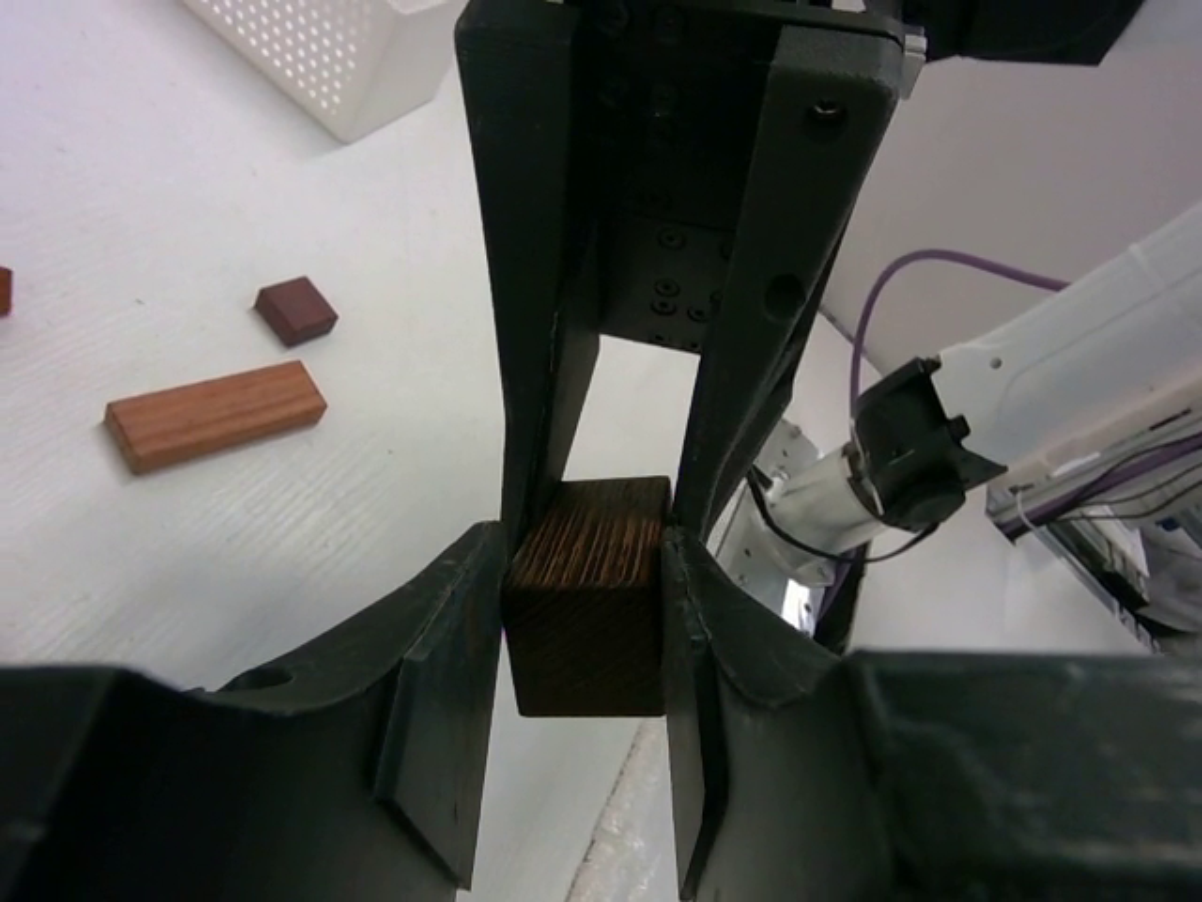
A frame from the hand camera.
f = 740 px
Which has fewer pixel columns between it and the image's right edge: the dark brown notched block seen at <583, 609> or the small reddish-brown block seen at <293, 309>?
the dark brown notched block
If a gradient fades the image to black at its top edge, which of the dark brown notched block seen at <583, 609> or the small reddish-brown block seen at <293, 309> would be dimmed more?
the small reddish-brown block
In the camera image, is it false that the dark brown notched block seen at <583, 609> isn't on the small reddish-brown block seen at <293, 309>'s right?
yes
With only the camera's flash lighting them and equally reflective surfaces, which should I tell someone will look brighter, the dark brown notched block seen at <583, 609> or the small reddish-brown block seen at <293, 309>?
the dark brown notched block
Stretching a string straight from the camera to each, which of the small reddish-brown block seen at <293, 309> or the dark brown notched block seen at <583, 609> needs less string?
the dark brown notched block
